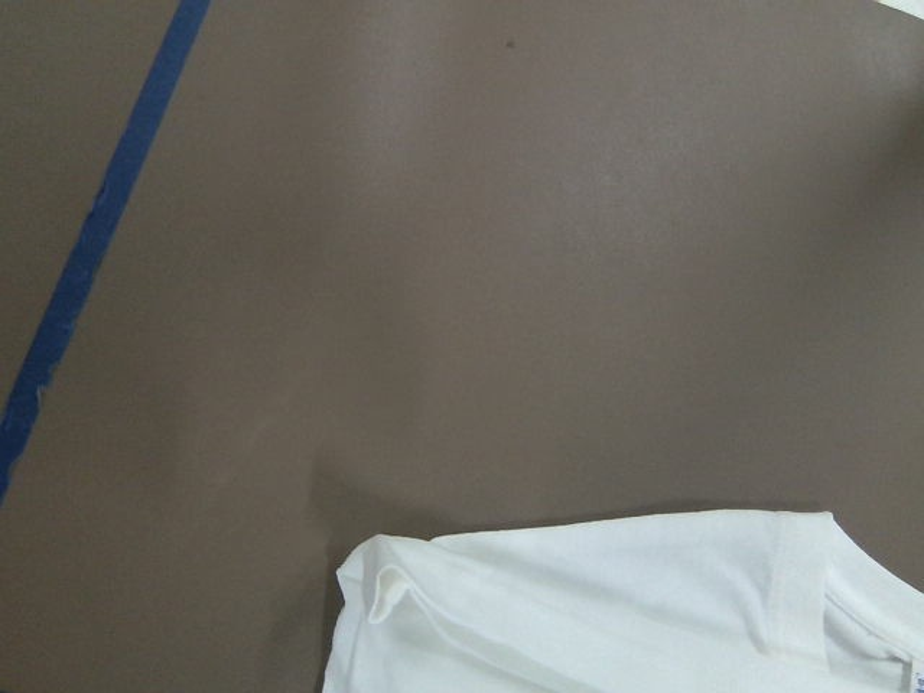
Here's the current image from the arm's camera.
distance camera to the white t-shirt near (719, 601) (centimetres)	27
